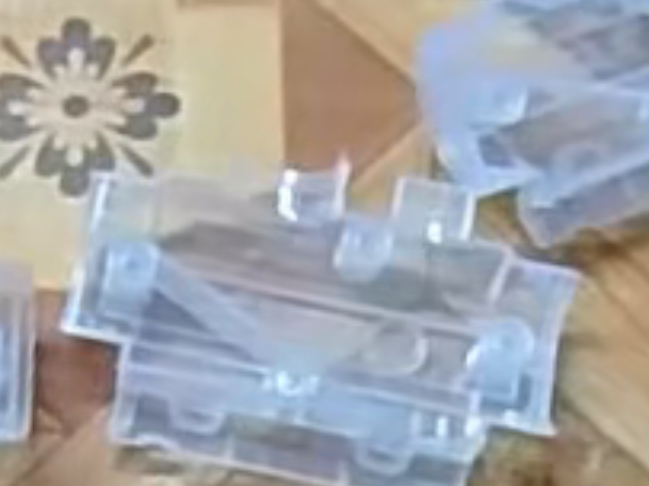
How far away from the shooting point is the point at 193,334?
286mm

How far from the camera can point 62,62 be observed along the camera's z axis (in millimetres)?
298

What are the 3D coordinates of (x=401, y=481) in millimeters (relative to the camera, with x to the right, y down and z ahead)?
(11, 34, 286)

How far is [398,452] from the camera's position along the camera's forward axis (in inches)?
11.28

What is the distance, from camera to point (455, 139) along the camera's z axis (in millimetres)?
284

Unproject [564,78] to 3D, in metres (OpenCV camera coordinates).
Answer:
(0.035, -0.024, 0.300)

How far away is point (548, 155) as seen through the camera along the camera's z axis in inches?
11.73

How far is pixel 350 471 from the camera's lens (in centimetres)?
28.5

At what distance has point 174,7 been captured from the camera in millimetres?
303

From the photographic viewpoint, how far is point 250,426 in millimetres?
285

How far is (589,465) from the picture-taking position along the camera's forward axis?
29.2 centimetres

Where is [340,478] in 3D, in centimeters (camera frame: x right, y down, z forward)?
(0.2, 3.3, 28.6)
